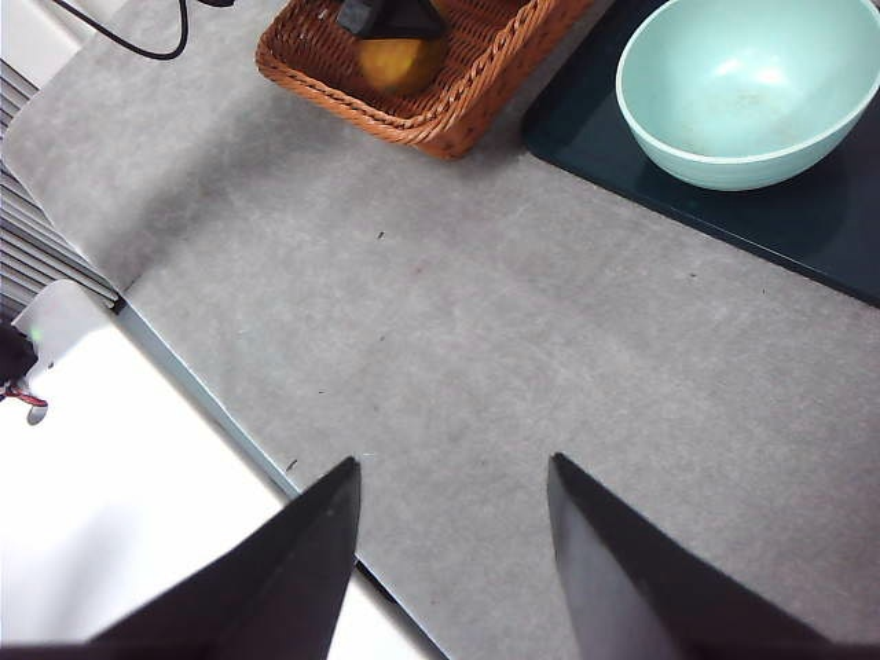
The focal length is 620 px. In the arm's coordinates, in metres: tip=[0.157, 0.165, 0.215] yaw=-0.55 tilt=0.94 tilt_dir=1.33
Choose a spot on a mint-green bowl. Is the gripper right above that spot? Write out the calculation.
Mint-green bowl: at (740, 92)
Where the gripper would land: (615, 588)
Gap right in the image ≈ 0.104 m
Gap up in the image ≈ 0.256 m
Image right, in the arm's axes = (cos(yaw), sin(yaw)) = (cos(-0.55), sin(-0.55)) = (0.853, -0.523)
Image up, in the arm's axes = (-sin(yaw), cos(yaw)) = (0.523, 0.853)
Move = gap right × image right + gap up × image up = 0.104 × (0.853, -0.523) + 0.256 × (0.523, 0.853) = (0.223, 0.164) m
Target = tip + move = (0.157, 0.165) + (0.223, 0.164) = (0.380, 0.329) m
Distance to move = √(0.223² + 0.164²) = 0.277 m
Lined up (within 0.02 m)? 0.277 ≥ 0.02, so no
